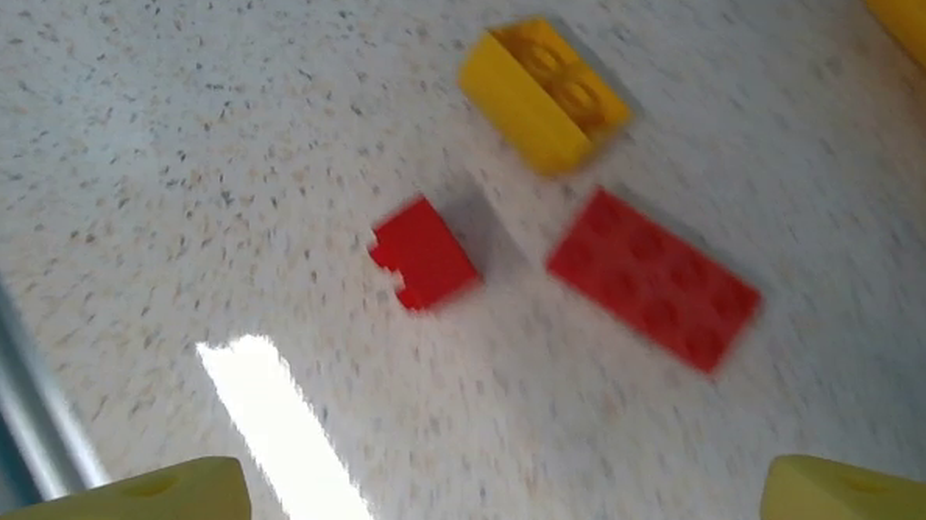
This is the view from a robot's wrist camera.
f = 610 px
<question>If this image were projected onto a see-through screen, is the flat red brick at column 652, row 277 on the right or left for viewers on the projector's side?</question>
<answer>right</answer>
<question>If a finger tracing straight across the picture must touch the small red brick at column 423, row 254 before the flat red brick at column 652, row 277, does it start from the right or left?</question>
<answer>left</answer>
<question>If this photo were flipped upside down, would the small red brick at column 423, row 254 appear above the yellow brick at column 543, row 91?</question>
<answer>yes</answer>
